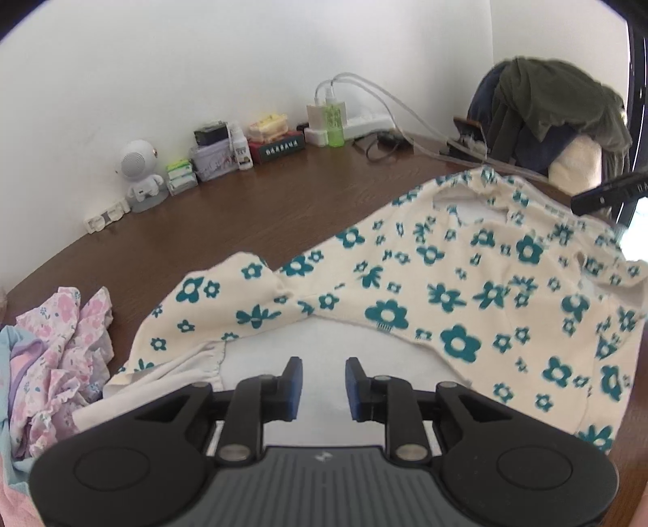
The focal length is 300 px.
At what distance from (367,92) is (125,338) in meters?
0.776

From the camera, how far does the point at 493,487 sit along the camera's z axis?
0.043 m

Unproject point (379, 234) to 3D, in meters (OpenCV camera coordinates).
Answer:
(0.054, -0.056, 0.289)

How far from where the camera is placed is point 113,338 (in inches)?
9.65

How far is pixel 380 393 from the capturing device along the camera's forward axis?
0.098 m

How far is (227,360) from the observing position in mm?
208

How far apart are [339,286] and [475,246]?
0.142 metres

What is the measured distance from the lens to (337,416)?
6.89 inches

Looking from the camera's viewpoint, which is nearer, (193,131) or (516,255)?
(516,255)

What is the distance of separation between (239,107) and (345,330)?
55.6 centimetres

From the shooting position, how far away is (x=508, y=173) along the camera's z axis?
0.419m

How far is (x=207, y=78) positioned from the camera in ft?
1.495

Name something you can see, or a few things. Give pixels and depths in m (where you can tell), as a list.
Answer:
- green bottle [335, 122]: 0.530 m
- crumpled pink garment [61, 357]
- brown table [259, 211]: 0.386 m

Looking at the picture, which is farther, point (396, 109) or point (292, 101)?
point (396, 109)

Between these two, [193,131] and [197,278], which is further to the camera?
[193,131]

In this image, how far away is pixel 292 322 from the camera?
23.1 centimetres

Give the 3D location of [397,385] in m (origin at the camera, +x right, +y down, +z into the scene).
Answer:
(0.024, 0.031, 0.095)

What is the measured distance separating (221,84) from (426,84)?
0.631 meters
